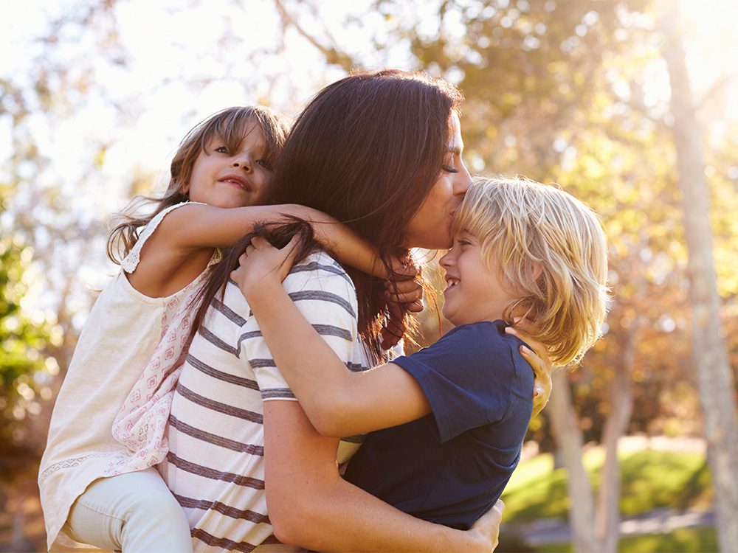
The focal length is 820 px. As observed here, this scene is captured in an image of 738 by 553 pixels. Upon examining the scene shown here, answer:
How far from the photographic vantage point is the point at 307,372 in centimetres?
180

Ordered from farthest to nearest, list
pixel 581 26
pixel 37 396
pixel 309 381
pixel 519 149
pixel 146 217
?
1. pixel 37 396
2. pixel 519 149
3. pixel 581 26
4. pixel 146 217
5. pixel 309 381

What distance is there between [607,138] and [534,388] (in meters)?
10.0

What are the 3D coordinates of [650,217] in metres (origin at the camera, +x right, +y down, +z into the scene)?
(3.92, -0.83, 11.44)

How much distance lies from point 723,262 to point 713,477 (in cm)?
361

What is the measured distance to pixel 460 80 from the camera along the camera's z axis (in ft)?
31.3

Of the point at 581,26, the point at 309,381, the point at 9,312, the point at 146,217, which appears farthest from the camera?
the point at 9,312

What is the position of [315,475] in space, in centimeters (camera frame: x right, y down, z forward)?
(-12, 44, 182)

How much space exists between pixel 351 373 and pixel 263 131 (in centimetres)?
152

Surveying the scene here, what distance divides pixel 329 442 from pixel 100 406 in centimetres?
91

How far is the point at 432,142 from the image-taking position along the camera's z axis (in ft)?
7.19

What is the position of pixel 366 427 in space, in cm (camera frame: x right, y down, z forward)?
(-1, 33, 180)

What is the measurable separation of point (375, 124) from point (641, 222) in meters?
10.4

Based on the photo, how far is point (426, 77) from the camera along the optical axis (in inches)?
93.0

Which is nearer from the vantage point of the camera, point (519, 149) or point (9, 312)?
point (519, 149)

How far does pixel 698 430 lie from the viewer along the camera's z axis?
30.6 m

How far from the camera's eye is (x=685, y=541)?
60.4 ft

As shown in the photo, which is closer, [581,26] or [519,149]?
[581,26]

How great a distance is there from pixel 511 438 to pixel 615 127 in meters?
9.92

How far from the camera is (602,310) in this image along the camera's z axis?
2.35m

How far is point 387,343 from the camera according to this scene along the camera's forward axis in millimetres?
2424

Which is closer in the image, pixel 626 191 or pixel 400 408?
pixel 400 408

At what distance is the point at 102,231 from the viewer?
19781mm
